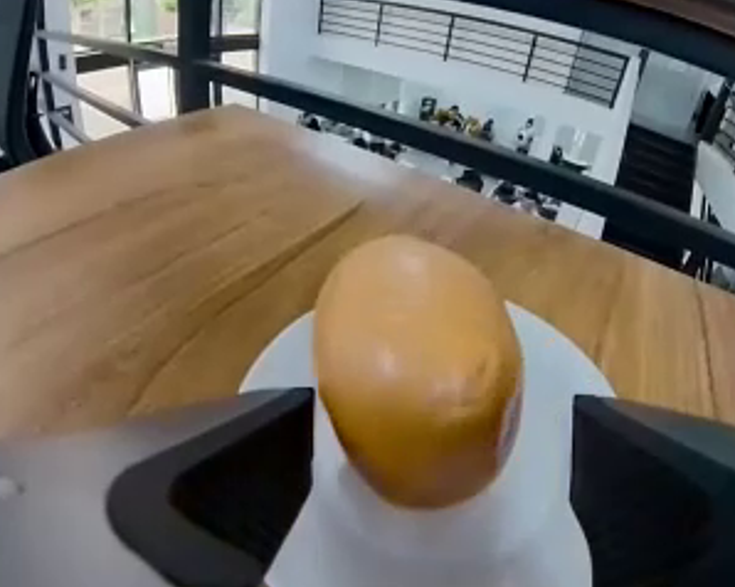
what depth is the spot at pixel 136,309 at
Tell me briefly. It's about 0.182 m away.
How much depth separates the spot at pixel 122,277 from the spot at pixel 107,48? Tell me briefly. My estimate is 0.621 m.
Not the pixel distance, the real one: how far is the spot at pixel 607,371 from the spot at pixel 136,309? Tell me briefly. Around 0.240 m.
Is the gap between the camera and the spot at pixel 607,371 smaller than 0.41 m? Yes.
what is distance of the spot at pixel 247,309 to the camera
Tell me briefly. Approximately 0.189 m.
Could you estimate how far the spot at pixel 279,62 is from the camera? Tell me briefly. It's roughly 6.055 m from the lens.
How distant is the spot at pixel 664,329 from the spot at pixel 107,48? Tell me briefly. Estimated: 1.311 m.
